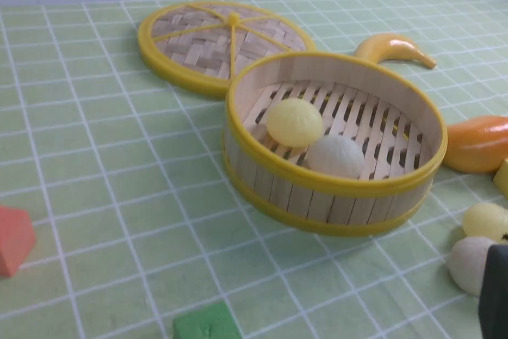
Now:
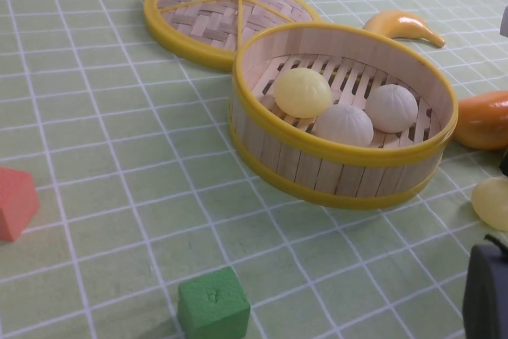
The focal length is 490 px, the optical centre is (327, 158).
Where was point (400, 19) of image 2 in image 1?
[391, 42]
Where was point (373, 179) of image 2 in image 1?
[364, 207]
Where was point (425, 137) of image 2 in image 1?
[415, 165]
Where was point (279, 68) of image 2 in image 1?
[272, 96]
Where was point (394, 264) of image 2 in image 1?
[385, 292]
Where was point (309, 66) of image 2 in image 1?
[301, 93]
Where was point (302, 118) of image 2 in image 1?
[294, 148]
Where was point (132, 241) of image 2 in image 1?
[127, 274]
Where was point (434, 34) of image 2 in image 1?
[425, 56]
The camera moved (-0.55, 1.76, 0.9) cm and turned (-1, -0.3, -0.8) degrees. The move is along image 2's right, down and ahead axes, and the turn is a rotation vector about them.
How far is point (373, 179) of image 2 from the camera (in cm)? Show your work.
In image 1: (364, 207)
Lens distortion: small
With the camera's turn undone = (364, 207) rotated by (1, 0.3, 0.8) degrees = (366, 199)
Parallax in y = 199 - 179 = 20 px
Pixels from centre = 199 - 158 = 41 px
Depth = (focal length * move down - pixels from centre * move ahead) / parallax = (490 * 1.76 - 41 * 0.9) / 20 = (862.4 - 36.9) / 20 = 825.5 / 20 = 41.3 cm
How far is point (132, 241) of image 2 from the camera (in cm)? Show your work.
In image 1: (127, 274)
Lens distortion: small
With the camera's turn undone = (127, 274) rotated by (1, 0.3, 0.8) degrees = (129, 262)
Parallax in y = 262 - 241 = 21 px
Pixels from centre = 262 - 158 = 104 px
Depth = (focal length * move down - pixels from centre * move ahead) / parallax = (490 * 1.76 - 104 * 0.9) / 21 = (862.4 - 93.6) / 21 = 768.8 / 21 = 36.6 cm
